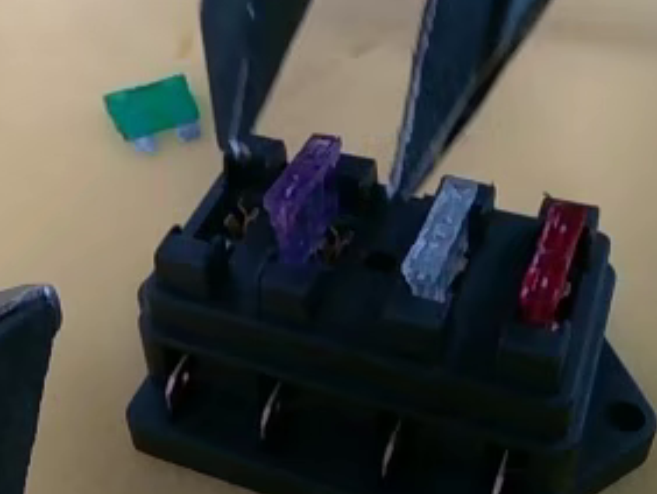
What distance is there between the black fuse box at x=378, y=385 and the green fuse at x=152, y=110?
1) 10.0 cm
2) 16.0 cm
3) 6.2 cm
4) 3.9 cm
1) 10.0 cm
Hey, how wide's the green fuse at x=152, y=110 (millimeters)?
13 mm
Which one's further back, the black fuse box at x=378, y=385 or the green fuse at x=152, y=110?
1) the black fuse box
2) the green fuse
2) the green fuse
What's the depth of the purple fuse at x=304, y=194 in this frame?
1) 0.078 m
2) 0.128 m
2) 0.128 m
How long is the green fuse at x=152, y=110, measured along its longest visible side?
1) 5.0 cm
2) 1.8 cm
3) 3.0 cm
2) 1.8 cm
